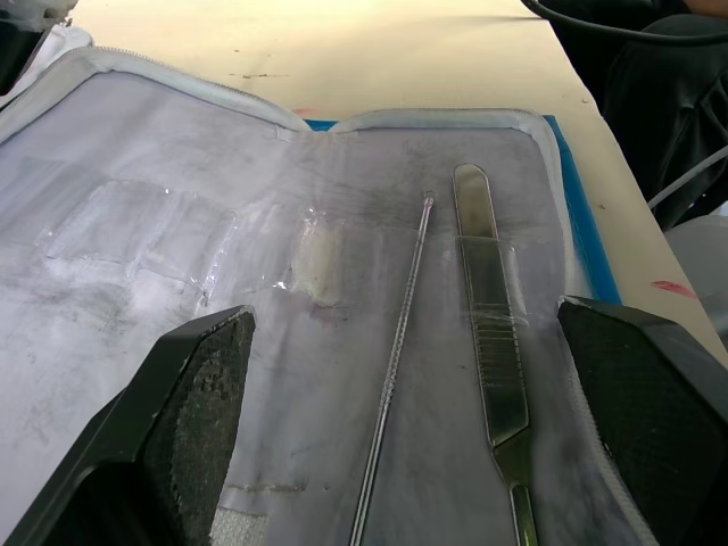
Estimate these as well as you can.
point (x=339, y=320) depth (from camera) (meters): 0.11
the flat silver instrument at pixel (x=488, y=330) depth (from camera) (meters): 0.10
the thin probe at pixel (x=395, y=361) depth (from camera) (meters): 0.10
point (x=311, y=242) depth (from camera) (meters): 0.12
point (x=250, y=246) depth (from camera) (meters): 0.12
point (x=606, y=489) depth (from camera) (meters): 0.08
